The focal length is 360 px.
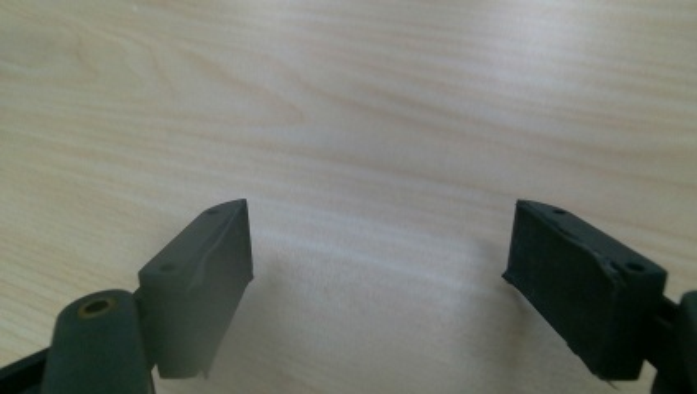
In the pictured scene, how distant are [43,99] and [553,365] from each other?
0.248 meters

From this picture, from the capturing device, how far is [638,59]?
0.522ft

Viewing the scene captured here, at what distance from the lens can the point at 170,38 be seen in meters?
0.181

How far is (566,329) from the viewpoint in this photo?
7.8 centimetres

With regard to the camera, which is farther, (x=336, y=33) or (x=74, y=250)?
(x=336, y=33)

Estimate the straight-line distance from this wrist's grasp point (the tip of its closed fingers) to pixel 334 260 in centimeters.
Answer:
3.0

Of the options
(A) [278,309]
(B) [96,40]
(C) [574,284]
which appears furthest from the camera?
(B) [96,40]

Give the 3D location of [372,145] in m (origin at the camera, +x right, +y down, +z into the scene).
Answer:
(0.011, -0.022, 0.150)

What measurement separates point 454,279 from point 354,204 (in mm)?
47

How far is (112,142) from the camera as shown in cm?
16.2

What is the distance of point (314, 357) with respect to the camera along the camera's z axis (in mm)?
123

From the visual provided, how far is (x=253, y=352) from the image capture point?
0.409ft

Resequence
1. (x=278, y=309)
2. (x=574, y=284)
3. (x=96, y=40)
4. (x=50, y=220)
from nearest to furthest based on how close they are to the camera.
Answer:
(x=574, y=284) < (x=278, y=309) < (x=50, y=220) < (x=96, y=40)

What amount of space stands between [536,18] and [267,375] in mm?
196

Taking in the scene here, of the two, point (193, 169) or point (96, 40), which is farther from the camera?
point (96, 40)

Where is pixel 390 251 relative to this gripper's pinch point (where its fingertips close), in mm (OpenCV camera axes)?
(7, 12, 22)

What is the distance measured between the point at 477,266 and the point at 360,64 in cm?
10.3

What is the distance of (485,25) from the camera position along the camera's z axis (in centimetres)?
17.1

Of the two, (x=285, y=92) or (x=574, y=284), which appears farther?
(x=285, y=92)

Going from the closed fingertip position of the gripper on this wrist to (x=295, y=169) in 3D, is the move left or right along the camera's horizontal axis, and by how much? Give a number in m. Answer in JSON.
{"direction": "left", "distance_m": 0.031}

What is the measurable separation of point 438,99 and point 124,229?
0.144 meters

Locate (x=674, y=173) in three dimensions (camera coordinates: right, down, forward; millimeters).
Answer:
(127, -10, 137)

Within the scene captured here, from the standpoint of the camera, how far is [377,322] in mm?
126

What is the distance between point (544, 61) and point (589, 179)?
6.0 cm

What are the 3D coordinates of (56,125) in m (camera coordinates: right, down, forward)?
(-0.138, -0.034, 0.168)

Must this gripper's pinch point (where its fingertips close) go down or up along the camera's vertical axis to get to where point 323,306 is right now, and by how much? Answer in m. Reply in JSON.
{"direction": "down", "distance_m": 0.031}

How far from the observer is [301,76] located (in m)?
0.166
